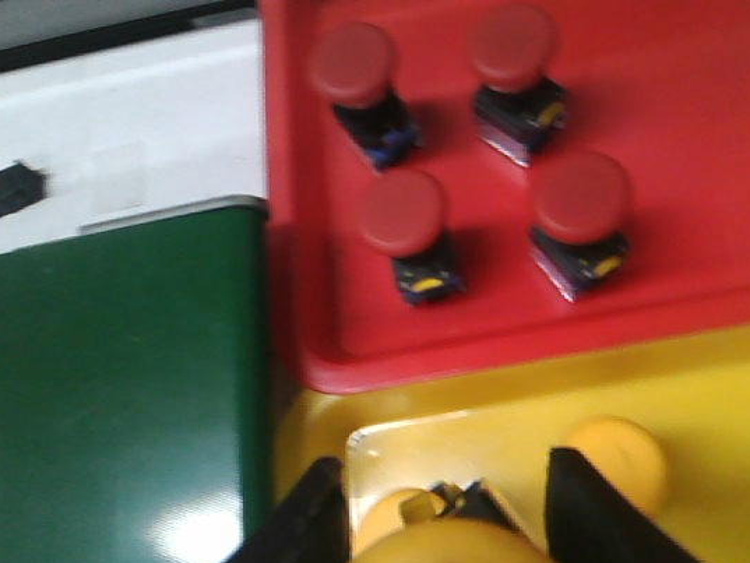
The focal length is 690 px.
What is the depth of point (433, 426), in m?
0.316
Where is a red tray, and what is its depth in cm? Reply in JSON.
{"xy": [743, 111], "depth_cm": 34.0}
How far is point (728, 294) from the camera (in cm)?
29.5
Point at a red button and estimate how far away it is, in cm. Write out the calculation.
Location: (514, 41)
Edges: (469, 48), (555, 48)
Size in pixels = 555 - 469 = 86 px
True size ≈ 3.5 cm
Distance from the camera = focal length · true size / size in pixels = 690 · 3.5 / 86 = 28.1 cm
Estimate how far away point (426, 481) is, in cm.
31.1
